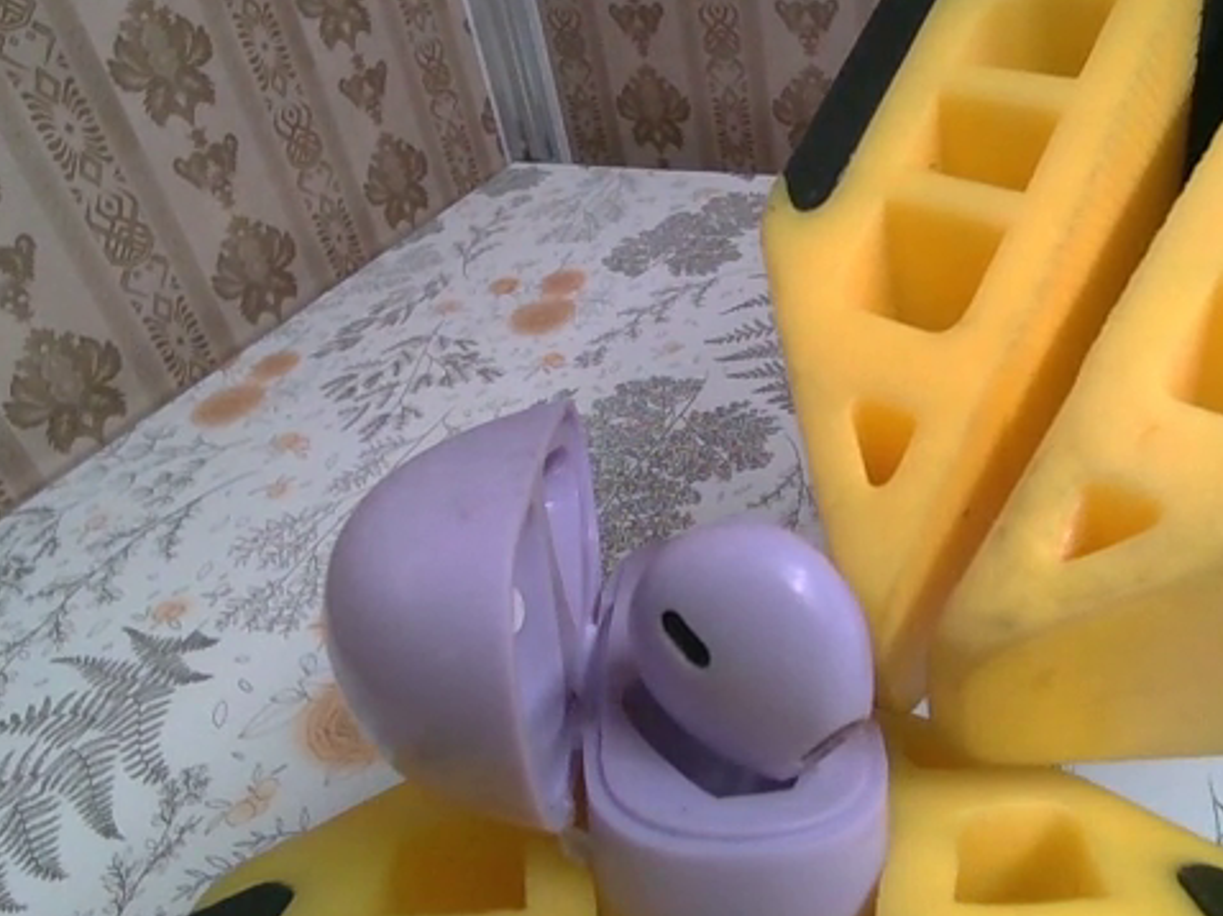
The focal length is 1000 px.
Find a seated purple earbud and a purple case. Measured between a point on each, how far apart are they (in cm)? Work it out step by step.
Seated purple earbud: pixel (748, 638), depth: about 6.0 cm
Purple case: pixel (482, 651), depth: about 5.6 cm
Difference across the image: about 1.5 cm
Depth difference = 6.0 - 5.6 = 0.4 cm
Total distance = sqrt(difference across the image^2 + depth difference^2) = sqrt(1.5^2 + 0.4^2) = 1.6 cm
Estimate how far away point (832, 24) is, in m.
0.700
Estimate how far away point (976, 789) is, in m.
0.071
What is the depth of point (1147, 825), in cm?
6.6
